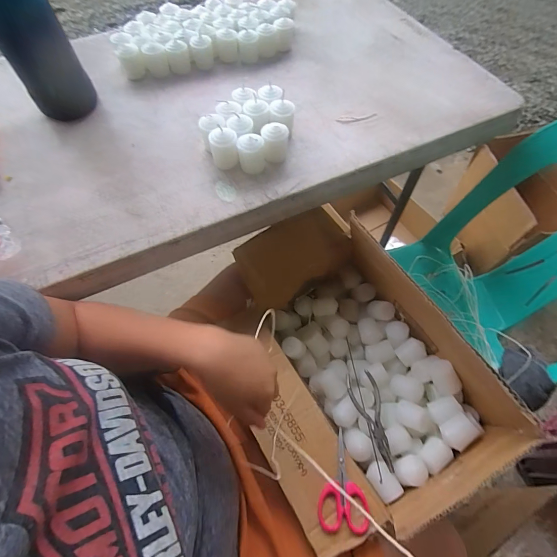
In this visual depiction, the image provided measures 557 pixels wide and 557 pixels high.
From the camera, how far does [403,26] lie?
2.143 ft

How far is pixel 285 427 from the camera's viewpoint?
0.456m

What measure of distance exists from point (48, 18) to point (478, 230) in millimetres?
1176

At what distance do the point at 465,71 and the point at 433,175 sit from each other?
1004 mm

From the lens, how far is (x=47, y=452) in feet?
0.704

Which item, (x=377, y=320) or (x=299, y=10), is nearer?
(x=377, y=320)

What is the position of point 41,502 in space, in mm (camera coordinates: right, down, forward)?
(-138, 131, 189)

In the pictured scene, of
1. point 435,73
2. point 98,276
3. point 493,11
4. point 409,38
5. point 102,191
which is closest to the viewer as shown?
point 98,276

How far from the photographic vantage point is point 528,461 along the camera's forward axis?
869 millimetres

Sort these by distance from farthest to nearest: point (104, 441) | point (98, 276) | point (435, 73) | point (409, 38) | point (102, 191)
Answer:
1. point (409, 38)
2. point (435, 73)
3. point (102, 191)
4. point (98, 276)
5. point (104, 441)

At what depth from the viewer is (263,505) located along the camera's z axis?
15.98 inches

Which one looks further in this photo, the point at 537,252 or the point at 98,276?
the point at 537,252

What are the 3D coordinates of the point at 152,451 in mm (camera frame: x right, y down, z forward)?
(-115, 157, 295)

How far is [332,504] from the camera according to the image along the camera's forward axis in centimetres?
41.1

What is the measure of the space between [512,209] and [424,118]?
64.1 centimetres

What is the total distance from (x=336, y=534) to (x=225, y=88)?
2.260 ft

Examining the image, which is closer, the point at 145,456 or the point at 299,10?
the point at 145,456

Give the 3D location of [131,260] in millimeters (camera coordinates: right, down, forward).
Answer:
(-186, -23, 410)

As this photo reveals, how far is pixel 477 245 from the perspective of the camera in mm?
1091

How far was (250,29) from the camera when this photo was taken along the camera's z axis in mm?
585

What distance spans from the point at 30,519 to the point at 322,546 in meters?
0.339

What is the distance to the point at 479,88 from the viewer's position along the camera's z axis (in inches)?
21.74

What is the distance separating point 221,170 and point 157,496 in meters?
0.395
